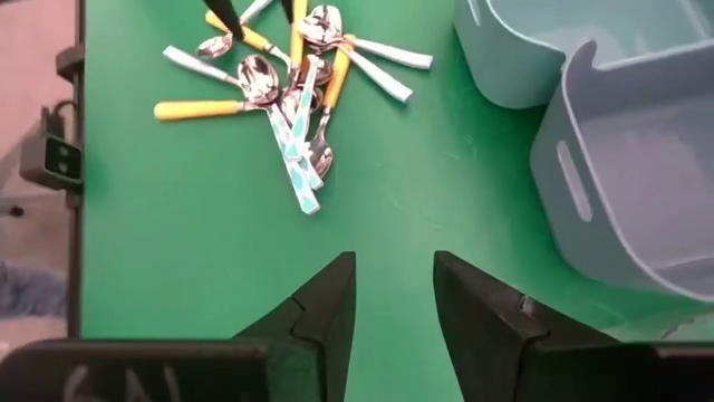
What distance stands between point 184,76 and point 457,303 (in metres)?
0.434

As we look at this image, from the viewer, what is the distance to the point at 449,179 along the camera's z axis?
0.349m

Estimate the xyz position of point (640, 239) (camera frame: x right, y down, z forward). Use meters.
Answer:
(0.245, 0.030, 0.312)

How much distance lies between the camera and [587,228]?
24.6 cm

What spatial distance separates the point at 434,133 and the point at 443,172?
0.043 meters

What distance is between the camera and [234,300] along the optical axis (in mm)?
336

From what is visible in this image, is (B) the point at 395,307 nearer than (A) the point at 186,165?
Yes

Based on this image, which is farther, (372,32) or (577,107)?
(372,32)

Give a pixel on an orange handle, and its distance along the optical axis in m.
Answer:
(195, 109), 0.391 m

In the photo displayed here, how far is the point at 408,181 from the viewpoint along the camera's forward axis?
35.2 centimetres

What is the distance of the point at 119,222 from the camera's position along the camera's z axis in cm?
37.0

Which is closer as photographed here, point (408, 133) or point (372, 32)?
point (408, 133)

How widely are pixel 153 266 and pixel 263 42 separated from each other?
0.875 feet

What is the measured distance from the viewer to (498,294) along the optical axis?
0.249 ft

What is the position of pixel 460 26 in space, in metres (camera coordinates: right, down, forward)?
(0.100, -0.179, 0.359)

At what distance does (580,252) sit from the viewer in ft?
0.896

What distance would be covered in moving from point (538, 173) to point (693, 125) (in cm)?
16.2

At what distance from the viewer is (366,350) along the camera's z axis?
0.313m
